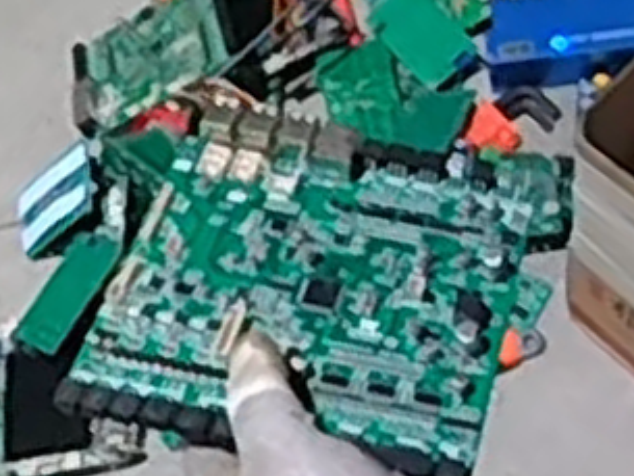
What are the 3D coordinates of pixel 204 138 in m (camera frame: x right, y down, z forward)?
(-0.048, -0.043, 0.617)

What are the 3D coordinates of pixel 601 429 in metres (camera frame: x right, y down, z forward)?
(0.217, 0.147, 1.075)

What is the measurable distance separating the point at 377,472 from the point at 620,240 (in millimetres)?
511

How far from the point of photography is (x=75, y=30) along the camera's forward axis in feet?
4.61

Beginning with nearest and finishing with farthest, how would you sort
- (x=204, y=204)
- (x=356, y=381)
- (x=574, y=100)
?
(x=356, y=381) → (x=204, y=204) → (x=574, y=100)

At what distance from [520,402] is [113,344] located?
23.13 inches

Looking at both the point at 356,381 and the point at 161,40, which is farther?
the point at 161,40

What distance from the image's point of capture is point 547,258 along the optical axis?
3.756ft

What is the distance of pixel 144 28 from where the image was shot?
1.32 metres

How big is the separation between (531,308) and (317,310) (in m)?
0.60

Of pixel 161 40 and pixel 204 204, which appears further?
pixel 161 40

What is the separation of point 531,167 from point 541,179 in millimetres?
14

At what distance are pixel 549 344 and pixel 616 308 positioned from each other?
95 mm

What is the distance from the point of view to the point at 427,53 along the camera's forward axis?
1274 millimetres

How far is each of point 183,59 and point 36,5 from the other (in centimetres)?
24.6

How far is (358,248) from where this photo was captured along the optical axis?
1.918 feet

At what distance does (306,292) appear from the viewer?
0.57 meters

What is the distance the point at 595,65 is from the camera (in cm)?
123.1

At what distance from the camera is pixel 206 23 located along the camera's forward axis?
127.5 centimetres

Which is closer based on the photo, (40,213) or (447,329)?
(447,329)

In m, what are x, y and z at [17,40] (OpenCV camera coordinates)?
(-0.287, -0.192, 1.411)

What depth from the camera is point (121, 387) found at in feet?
1.76

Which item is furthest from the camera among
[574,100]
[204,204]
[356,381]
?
[574,100]
